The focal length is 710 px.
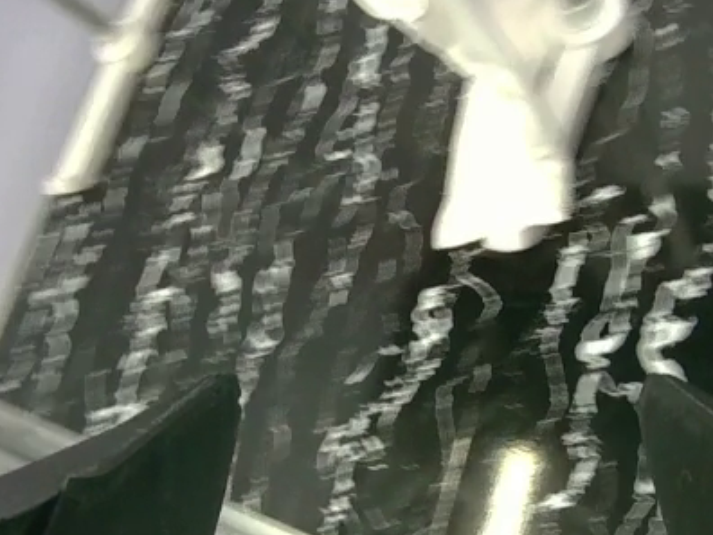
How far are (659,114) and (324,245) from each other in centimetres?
28.5

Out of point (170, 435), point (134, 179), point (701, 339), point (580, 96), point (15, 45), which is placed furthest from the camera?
point (15, 45)

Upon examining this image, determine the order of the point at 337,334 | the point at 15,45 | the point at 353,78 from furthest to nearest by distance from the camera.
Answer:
the point at 15,45 > the point at 353,78 > the point at 337,334

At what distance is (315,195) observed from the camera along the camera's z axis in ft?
2.07

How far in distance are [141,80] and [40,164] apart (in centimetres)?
20.0

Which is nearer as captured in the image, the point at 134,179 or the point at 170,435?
the point at 170,435

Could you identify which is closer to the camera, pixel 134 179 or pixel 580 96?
pixel 580 96

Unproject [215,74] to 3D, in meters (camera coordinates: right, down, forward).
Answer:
(-0.145, -0.201, 0.769)

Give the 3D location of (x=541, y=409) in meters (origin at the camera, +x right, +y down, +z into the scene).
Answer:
(0.122, 0.094, 0.453)

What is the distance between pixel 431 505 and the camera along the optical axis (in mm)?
475

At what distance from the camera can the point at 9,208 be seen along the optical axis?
0.92 meters

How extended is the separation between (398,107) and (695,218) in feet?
0.90

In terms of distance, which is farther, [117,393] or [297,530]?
[117,393]

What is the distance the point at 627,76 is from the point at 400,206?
0.20m

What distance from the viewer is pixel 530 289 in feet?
1.60

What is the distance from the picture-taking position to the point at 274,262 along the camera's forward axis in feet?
2.07

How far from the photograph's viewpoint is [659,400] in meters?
0.13

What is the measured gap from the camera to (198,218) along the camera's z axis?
2.313 ft

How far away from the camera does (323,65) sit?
68.1 centimetres

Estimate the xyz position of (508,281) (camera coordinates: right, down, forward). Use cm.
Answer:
(10.9, 1.0, 49.8)

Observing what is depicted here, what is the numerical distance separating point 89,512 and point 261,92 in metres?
0.66

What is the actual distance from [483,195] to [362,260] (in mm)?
118

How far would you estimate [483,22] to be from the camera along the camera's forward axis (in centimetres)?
36.4
